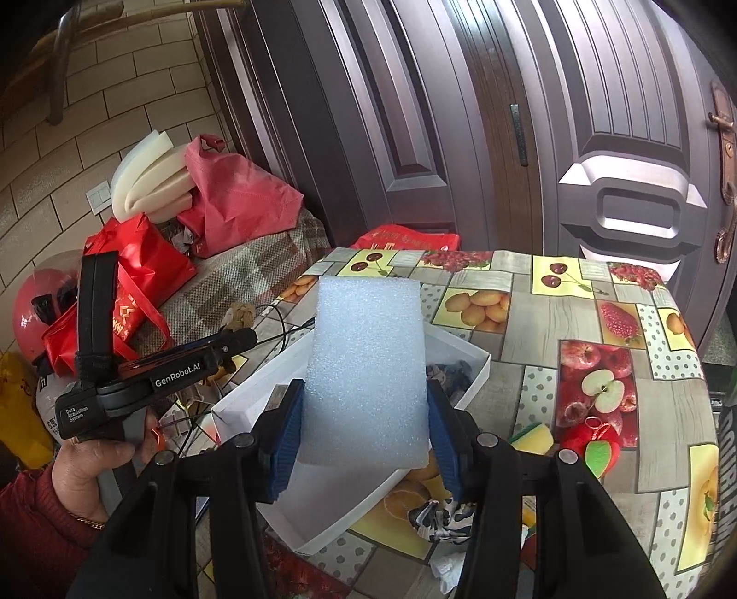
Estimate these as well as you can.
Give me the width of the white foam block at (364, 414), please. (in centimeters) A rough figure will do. It's about 5 cm across.
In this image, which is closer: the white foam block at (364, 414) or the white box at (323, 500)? The white foam block is the nearer one.
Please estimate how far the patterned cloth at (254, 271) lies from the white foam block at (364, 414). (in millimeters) Roughly 647 mm in a straight line.
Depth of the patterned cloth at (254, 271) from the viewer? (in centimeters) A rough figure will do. 67 cm.
